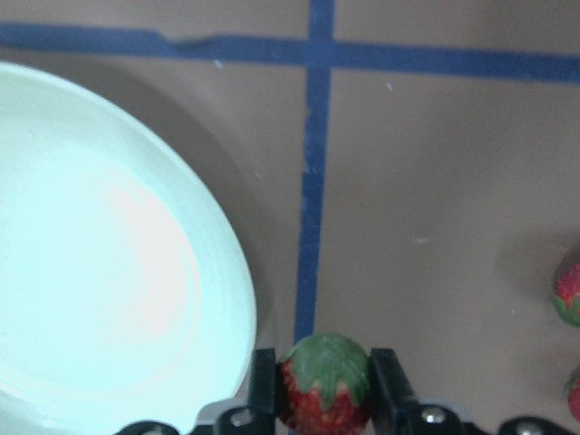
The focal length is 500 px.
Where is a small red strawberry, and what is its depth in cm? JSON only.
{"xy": [326, 380], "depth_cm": 14.2}
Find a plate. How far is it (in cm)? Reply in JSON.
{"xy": [99, 307], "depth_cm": 24.3}
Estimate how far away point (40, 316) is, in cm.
24.7
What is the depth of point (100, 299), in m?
0.241
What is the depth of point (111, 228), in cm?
22.4
